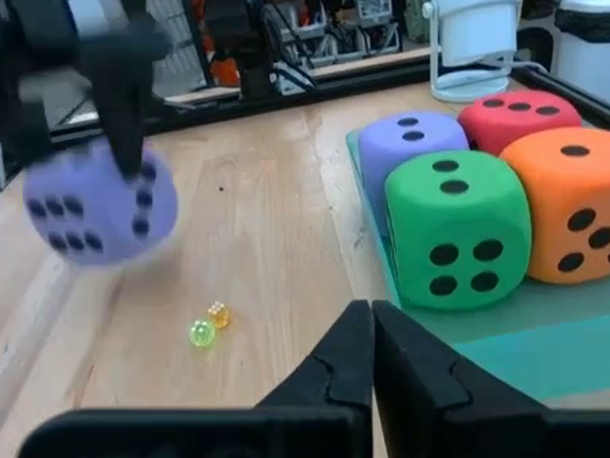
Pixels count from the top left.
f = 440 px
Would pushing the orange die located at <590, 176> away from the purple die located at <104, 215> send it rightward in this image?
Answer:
yes
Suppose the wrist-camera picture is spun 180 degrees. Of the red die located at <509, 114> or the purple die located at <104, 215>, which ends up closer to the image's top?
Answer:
the purple die
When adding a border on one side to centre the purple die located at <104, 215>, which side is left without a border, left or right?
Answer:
right
